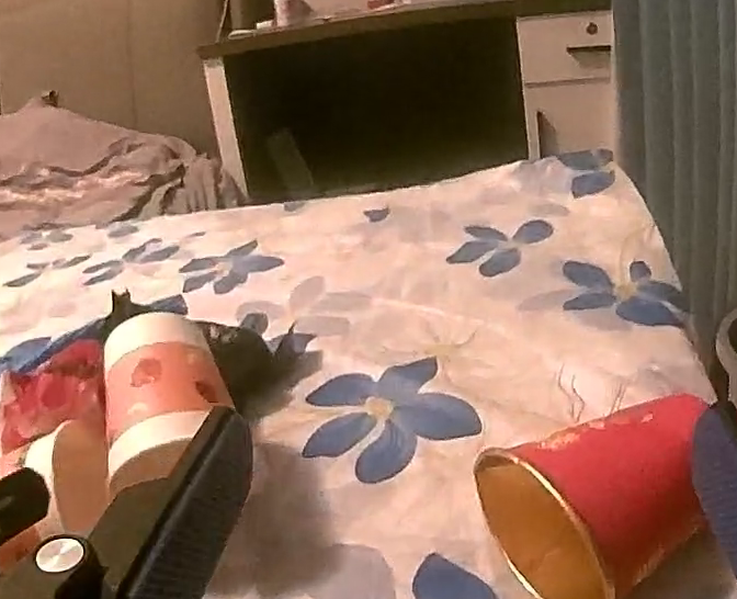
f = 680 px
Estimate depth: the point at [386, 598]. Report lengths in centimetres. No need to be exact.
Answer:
25 centimetres
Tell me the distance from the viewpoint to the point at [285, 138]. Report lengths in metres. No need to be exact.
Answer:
1.78 metres
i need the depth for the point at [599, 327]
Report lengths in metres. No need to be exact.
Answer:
0.40 metres
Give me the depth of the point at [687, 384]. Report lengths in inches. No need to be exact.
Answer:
13 inches
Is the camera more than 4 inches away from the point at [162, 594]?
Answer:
no
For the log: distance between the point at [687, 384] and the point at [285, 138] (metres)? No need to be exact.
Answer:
1.58 metres
